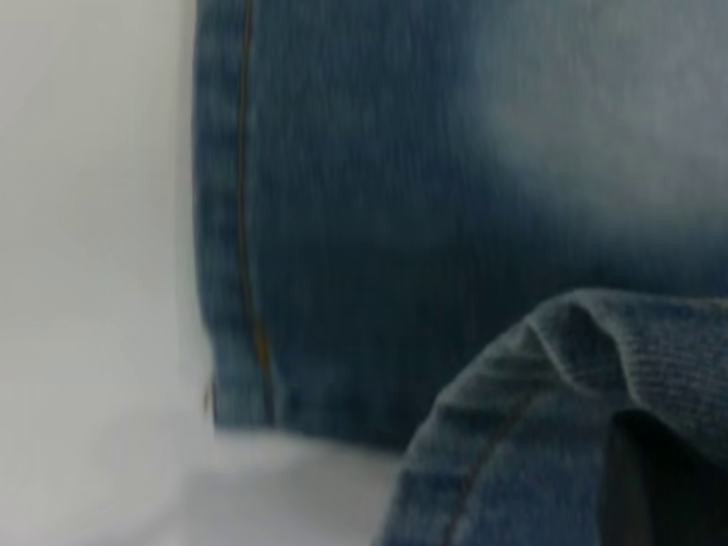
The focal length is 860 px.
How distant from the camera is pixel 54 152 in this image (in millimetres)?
230

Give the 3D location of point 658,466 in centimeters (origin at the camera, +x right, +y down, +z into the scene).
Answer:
(3.7, 2.4, 10.9)

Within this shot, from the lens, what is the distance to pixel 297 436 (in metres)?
0.22

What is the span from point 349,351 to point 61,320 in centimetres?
7.3

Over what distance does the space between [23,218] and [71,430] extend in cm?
5.7

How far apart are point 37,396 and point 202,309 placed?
0.149 feet

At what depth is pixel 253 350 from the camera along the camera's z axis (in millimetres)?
216

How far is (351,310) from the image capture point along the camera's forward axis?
212 millimetres

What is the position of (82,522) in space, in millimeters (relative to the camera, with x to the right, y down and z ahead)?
(-68, 61, 211)

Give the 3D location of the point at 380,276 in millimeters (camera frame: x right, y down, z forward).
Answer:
(4, 1, 210)

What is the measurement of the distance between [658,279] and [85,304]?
0.14 m

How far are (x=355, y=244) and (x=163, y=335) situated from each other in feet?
0.18

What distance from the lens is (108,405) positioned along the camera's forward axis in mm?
215

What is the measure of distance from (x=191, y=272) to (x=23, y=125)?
0.06m

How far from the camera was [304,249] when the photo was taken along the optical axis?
21.3cm

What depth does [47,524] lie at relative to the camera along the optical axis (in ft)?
0.69

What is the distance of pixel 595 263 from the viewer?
202 mm

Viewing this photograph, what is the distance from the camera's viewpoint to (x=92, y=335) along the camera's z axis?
218 millimetres
